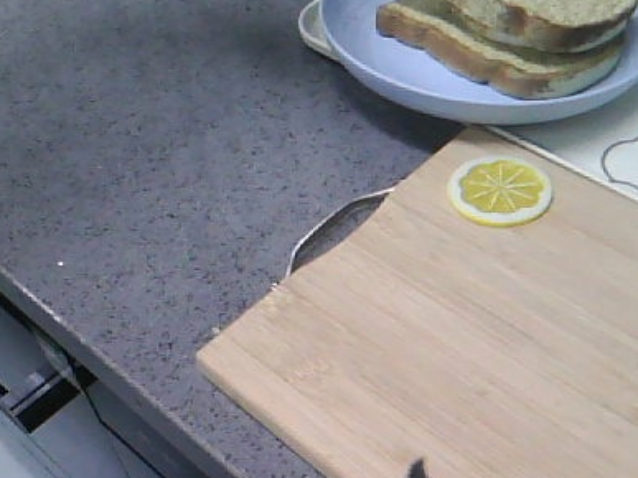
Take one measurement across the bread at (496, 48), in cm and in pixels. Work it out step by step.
Real span ~ 15.6 cm
Opposite edges: (377, 21), (605, 74)
Apparent span = sqrt((605 - 377)**2 + (74 - 21)**2) = 234 px
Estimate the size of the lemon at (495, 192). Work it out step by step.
Real span ~ 5.7 cm
Opposite edges: (449, 192), (551, 192)
Apparent span = 551 - 449 = 102 px
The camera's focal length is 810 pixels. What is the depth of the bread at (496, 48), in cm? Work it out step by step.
Depth = focal length * real span / apparent span = 810 * 15.6 / 234 = 54.0 cm
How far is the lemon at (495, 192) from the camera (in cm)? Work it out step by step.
Depth = focal length * real span / apparent span = 810 * 5.7 / 102 = 45.3 cm
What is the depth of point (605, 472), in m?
0.359
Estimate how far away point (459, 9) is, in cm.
51.5
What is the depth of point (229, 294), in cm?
46.3
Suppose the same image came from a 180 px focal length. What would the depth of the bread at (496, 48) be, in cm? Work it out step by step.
Depth = focal length * real span / apparent span = 180 * 15.6 / 234 = 12.0 cm
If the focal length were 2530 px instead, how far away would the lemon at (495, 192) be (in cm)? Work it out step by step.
Depth = focal length * real span / apparent span = 2530 * 5.7 / 102 = 141.4 cm
